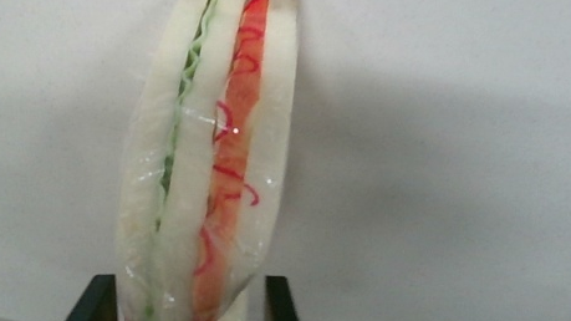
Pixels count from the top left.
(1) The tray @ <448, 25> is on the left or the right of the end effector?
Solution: right
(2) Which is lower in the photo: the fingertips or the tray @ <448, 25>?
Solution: the fingertips
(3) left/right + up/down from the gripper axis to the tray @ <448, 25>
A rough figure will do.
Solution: right by 10 centimeters, up by 9 centimeters
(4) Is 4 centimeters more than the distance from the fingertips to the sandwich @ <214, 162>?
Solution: no
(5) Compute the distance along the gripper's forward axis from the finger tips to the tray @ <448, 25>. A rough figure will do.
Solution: 4 centimeters
